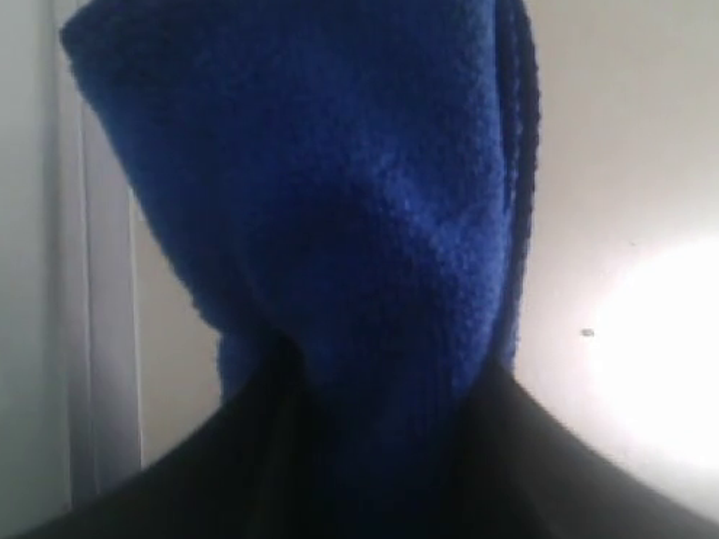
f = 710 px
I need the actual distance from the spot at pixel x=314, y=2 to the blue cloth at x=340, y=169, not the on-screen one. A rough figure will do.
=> approx. 0.02 m
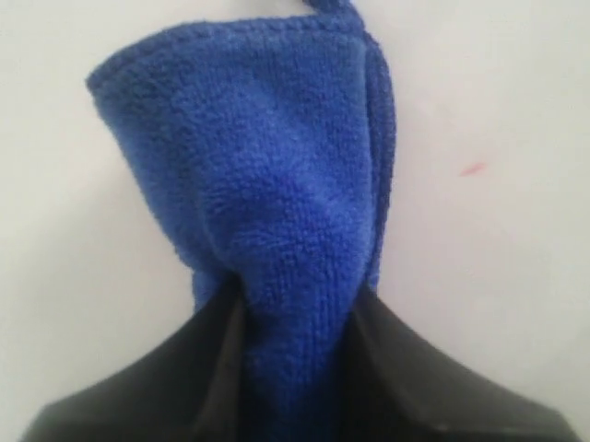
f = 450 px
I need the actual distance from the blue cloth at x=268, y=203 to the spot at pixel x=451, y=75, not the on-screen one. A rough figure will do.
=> approx. 0.07 m
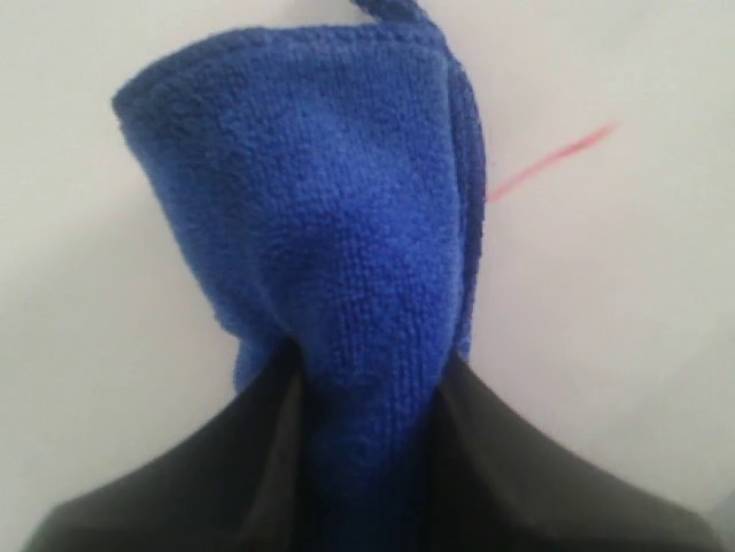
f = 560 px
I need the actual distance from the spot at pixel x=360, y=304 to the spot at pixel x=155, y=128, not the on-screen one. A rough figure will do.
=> approx. 0.05 m
